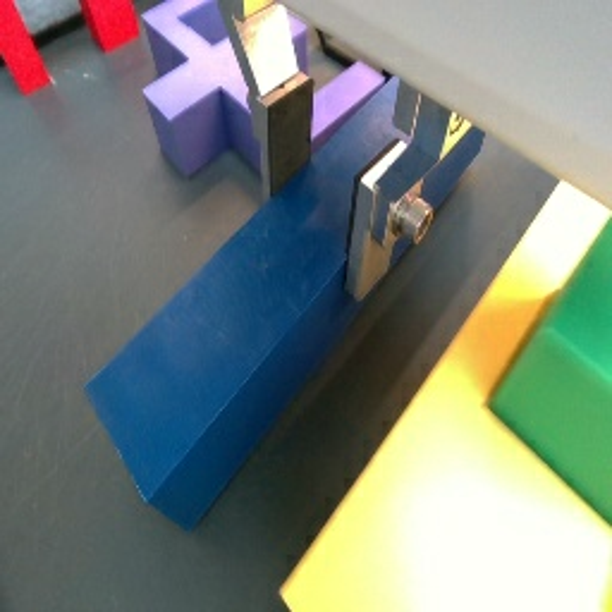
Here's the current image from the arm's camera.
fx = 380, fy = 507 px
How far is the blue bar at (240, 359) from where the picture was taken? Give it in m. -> 0.131 m
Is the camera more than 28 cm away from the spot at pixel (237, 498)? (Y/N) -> N
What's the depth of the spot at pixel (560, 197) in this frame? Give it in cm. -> 12.7 cm
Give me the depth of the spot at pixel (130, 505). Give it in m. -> 0.140 m
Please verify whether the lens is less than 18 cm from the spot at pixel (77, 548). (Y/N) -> Y
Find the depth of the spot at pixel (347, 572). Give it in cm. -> 8.0 cm
